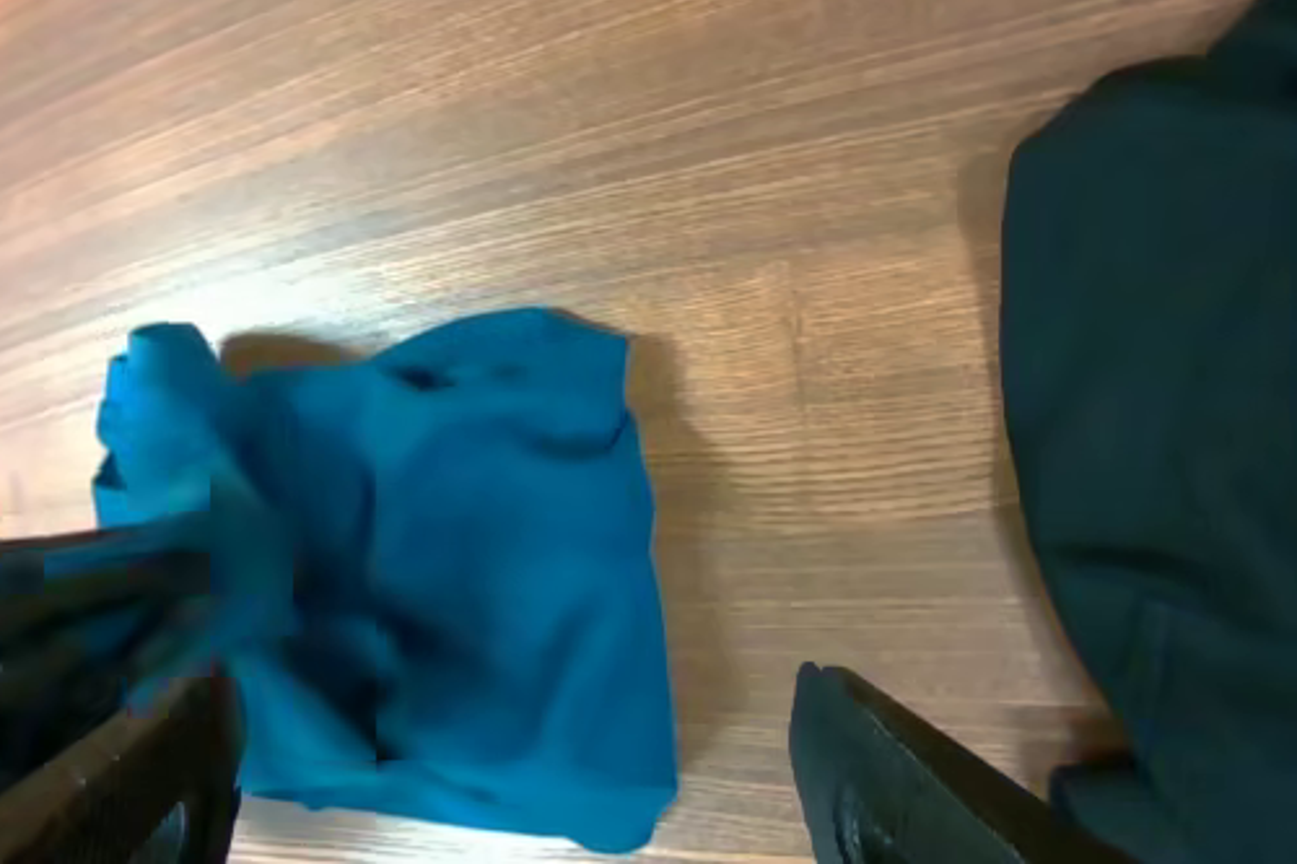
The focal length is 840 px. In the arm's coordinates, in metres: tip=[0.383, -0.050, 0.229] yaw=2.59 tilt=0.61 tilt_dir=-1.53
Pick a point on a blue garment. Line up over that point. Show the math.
Blue garment: pixel (418, 478)
Spot straight below the gripper: (769, 528)
Offset right in the image ~ -0.125 m
Offset up in the image ~ 0.018 m
Image right, in the arm's axes = (cos(yaw), sin(yaw)) = (cos(2.59), sin(2.59)) = (-0.852, 0.524)
Image up, in the arm's axes = (-sin(yaw), cos(yaw)) = (-0.524, -0.852)
Move = offset right * image right + offset up * image up = -0.125 * (-0.852, 0.524) + 0.018 * (-0.524, -0.852) = (0.097, -0.081) m
Target = tip + move = (0.383, -0.050) + (0.097, -0.081) = (0.480, -0.131) m
Distance to move = sqrt(0.097**2 + (-0.081)**2) = 0.126 m
Lined up to begin with (within 0.02 m)? 0.126 >= 0.02, so no
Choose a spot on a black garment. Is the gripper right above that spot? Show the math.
Black garment: pixel (1191, 188)
Spot straight below the gripper: (769, 528)
Offset right in the image ~ 0.125 m
Offset up in the image ~ 0.105 m
Image right, in the arm's axes = (cos(yaw), sin(yaw)) = (cos(2.59), sin(2.59)) = (-0.852, 0.524)
Image up, in the arm's axes = (-sin(yaw), cos(yaw)) = (-0.524, -0.852)
Move = offset right * image right + offset up * image up = 0.125 * (-0.852, 0.524) + 0.105 * (-0.524, -0.852) = (-0.162, -0.024) m
Target = tip + move = (0.383, -0.050) + (-0.162, -0.024) = (0.221, -0.074) m
Distance to move = sqrt((-0.162)**2 + (-0.024)**2) = 0.164 m
Lined up (within 0.02 m)? 0.164 >= 0.02, so no
